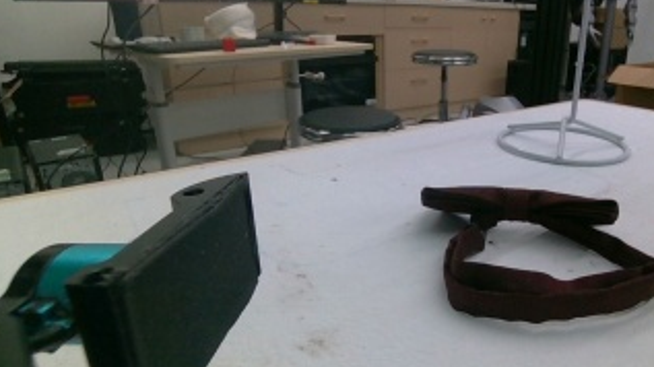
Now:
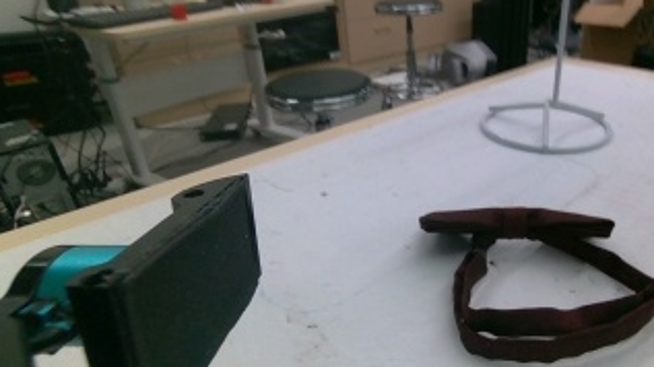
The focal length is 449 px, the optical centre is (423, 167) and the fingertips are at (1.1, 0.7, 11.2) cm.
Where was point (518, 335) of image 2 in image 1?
[507, 291]
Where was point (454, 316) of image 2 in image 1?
[444, 277]
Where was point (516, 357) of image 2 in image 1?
[502, 315]
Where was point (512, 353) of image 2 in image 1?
[498, 309]
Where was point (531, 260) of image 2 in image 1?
[532, 243]
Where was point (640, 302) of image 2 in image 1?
[638, 274]
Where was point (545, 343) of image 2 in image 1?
[533, 299]
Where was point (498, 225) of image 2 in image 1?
[499, 203]
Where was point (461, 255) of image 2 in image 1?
[459, 229]
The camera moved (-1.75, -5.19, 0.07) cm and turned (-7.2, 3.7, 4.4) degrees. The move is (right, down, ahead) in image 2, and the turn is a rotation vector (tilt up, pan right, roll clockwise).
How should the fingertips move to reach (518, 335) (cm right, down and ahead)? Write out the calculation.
In image 1: (507, 291)
Lens distortion: small
Without the rotation = (507, 291) rotated by (7.2, -3.7, -4.4) degrees = (482, 226)
Disparity in y = 226 - 335 = -109 px
Pixels from centre = 226 - 167 = 59 px
Depth = (focal length * move down - pixels from centre * move ahead) / disparity = (449 * (-5.19) - 59 * 0.07) / (-109) = (-2330.31 - 4.13) / (-109) = -2334.44 / (-109) = 21.4 cm
Right of the camera = (x - centre x) * depth / focal length = (518 - 423) * 21.4 / 449 = 4.5 cm
Down from the camera = (y - centre y) * depth / focal length = (335 - 167) * 21.4 / 449 = 8.0 cm
From the fingertips = (right, down, depth) - fingertips = (4.5, 8.0, 21.4) - (1.1, 0.7, 11.2) = (3.4, 7.3, 10.2) cm
Between the fingers? no
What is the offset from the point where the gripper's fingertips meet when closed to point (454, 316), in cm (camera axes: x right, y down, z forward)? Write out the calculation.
In image 1: (444, 277)
Lens distortion: small
Without the rotation = (444, 277) rotated by (7.2, -3.7, -4.4) degrees = (421, 218)
Disparity in y = 218 - 316 = -98 px
Pixels from centre = 218 - 167 = 51 px
Depth = (focal length * move down - pixels from centre * move ahead) / disparity = (449 * (-5.19) - 51 * 0.07) / (-98) = (-2330.31 - 3.57) / (-98) = -2333.88 / (-98) = 23.8 cm
Right of the camera = (x - centre x) * depth / focal length = (454 - 423) * 23.8 / 449 = 1.6 cm
Down from the camera = (y - centre y) * depth / focal length = (316 - 167) * 23.8 / 449 = 7.9 cm
From the fingertips = (right, down, depth) - fingertips = (1.6, 7.9, 23.8) - (1.1, 0.7, 11.2) = (0.5, 7.2, 12.6) cm
Between the fingers? no
